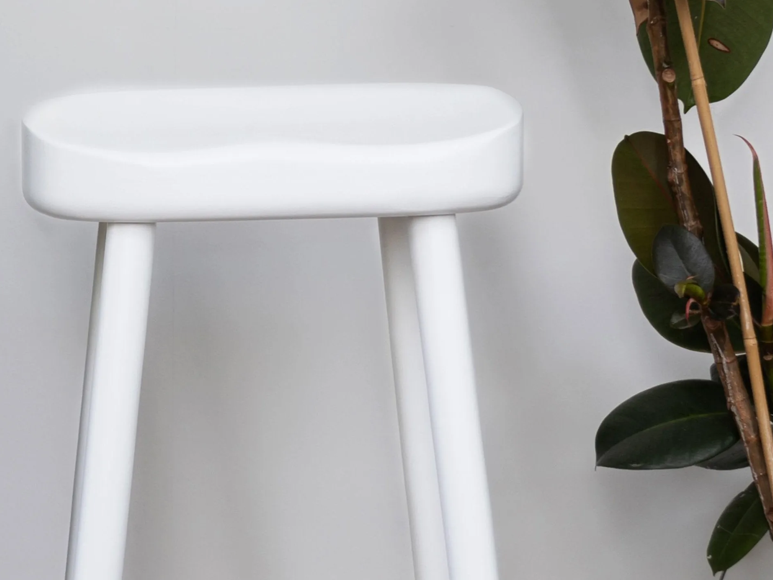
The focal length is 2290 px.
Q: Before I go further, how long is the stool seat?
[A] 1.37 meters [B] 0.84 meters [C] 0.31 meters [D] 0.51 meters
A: C
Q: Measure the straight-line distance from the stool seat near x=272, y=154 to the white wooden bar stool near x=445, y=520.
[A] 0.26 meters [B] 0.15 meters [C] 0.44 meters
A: A
